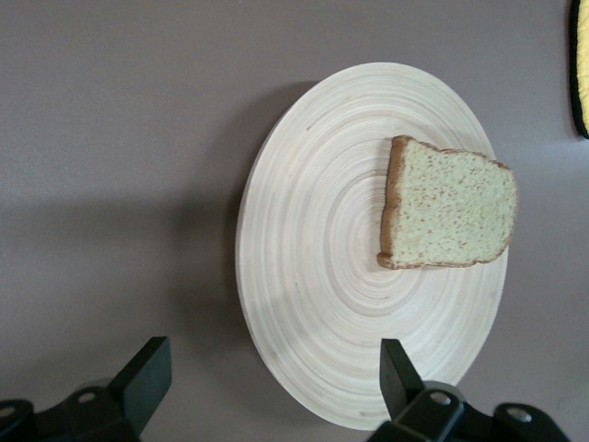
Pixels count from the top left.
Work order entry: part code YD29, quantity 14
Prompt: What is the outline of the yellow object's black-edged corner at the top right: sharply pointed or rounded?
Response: Rounded

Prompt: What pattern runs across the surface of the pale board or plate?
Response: Concentric rings

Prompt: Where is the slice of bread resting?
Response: The slice of bread is resting on the pale plate.

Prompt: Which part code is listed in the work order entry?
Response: The part code listed is YD29.

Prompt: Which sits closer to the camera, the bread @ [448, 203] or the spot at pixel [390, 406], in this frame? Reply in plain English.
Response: The spot at pixel [390, 406], I think.

